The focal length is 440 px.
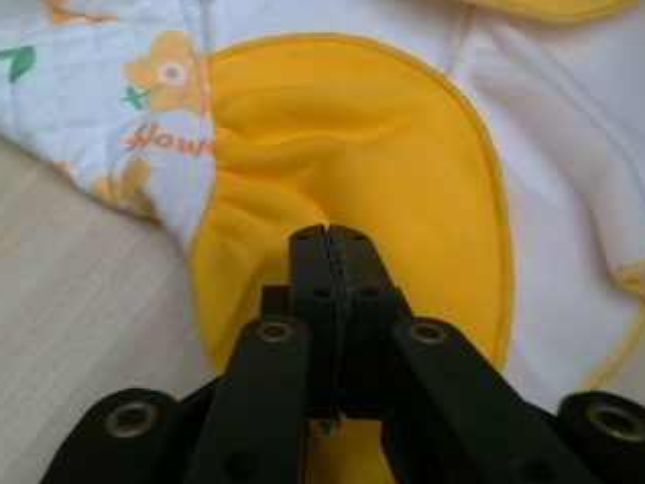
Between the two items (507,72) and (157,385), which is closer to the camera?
(157,385)

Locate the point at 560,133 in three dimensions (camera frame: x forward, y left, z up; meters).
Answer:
(0.141, -0.073, 0.034)

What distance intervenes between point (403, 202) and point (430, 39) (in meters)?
0.08

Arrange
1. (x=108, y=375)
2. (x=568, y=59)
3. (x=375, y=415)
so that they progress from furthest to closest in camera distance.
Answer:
(x=568, y=59) > (x=108, y=375) > (x=375, y=415)

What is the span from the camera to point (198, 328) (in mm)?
90

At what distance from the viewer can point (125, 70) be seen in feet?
0.38

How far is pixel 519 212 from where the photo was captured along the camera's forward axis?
0.12 metres

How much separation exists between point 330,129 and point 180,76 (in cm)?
4.4

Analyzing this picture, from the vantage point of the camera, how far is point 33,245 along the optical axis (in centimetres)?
10.8

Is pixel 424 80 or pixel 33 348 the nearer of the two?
pixel 33 348

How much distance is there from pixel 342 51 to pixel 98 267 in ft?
0.30

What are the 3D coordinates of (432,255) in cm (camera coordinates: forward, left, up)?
(10.1, -2.4, -0.3)

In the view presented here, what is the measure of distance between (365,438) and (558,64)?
0.14 meters

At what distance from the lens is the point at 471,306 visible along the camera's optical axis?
0.10m

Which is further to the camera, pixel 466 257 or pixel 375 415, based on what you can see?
pixel 466 257

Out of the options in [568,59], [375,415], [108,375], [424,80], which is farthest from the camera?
[568,59]

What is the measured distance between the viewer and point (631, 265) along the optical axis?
12.6 cm

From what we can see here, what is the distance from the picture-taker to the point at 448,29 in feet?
0.51

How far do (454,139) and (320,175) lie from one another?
3.8 centimetres

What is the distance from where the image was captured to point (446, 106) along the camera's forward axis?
0.12 metres

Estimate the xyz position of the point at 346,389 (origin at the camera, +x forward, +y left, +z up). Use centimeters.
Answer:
(7.9, -0.4, -2.6)

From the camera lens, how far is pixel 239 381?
6.0 centimetres

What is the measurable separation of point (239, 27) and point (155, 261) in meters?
0.08
